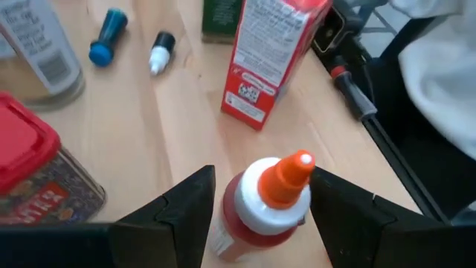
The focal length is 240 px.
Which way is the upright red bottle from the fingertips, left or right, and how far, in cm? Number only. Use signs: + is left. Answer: 0.3
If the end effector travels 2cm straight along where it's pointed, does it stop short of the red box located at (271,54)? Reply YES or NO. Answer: YES
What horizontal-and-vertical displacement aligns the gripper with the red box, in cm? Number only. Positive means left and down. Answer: -0.9, -5.2
